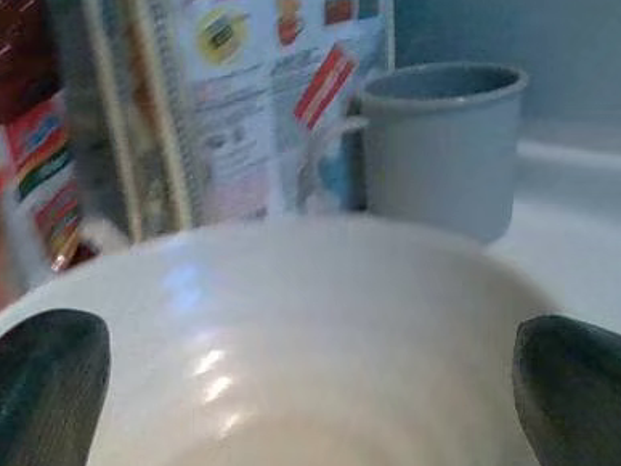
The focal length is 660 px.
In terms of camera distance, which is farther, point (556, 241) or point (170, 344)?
point (556, 241)

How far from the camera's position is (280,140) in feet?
1.136

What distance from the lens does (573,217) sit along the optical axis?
0.368 metres

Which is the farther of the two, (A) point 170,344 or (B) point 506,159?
(B) point 506,159

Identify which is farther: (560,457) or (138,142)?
(138,142)

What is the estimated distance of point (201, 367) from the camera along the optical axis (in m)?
0.222

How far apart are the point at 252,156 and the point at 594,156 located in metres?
0.181

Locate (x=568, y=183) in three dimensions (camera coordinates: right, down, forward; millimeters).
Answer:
(140, -26, 369)

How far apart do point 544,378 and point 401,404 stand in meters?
0.118

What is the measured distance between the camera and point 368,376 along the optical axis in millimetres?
214

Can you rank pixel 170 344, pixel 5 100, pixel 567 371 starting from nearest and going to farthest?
pixel 567 371, pixel 170 344, pixel 5 100

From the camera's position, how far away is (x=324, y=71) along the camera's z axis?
13.87 inches

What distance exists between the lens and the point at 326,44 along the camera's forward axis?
13.65 inches

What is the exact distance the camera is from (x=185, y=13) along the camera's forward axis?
293mm

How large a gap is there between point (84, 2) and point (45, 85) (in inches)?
1.86

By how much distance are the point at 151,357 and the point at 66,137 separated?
0.612 ft

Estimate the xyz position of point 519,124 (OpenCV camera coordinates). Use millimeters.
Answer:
(107, -55, 351)

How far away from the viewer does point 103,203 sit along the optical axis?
0.422 metres

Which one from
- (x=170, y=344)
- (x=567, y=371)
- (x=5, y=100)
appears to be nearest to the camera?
(x=567, y=371)

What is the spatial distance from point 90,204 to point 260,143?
0.153 metres

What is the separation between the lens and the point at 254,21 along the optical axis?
0.314 meters

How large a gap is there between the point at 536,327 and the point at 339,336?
130mm

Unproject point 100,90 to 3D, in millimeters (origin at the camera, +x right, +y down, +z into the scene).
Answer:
(-118, -80, 367)
